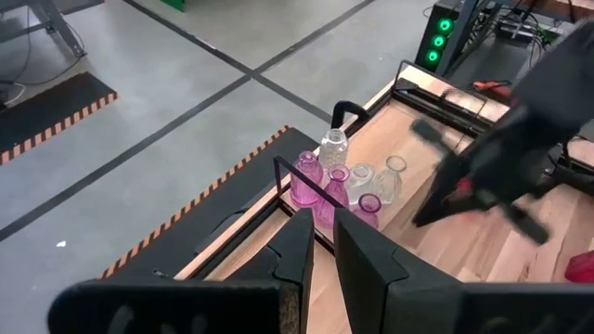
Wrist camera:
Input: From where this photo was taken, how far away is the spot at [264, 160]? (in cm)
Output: around 179.8 cm
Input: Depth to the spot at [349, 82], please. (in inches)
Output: around 92.1 in
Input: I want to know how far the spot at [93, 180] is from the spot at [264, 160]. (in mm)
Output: around 998 mm
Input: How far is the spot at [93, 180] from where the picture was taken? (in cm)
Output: around 172.3 cm
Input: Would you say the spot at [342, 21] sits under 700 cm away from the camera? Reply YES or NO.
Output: YES
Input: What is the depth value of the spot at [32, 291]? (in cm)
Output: around 136.0 cm
